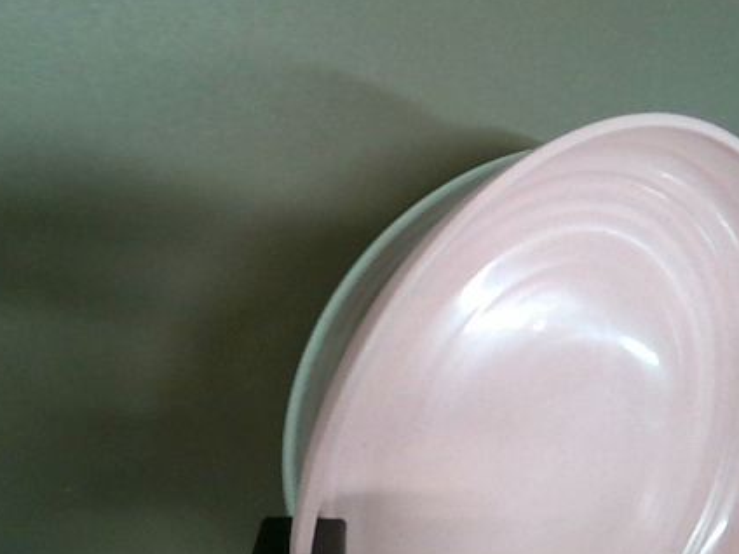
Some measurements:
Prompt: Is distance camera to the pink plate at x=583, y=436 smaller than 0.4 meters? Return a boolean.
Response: true

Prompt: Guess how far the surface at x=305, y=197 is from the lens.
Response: Maybe 0.214 meters.

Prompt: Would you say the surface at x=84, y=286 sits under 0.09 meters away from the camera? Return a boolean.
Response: false

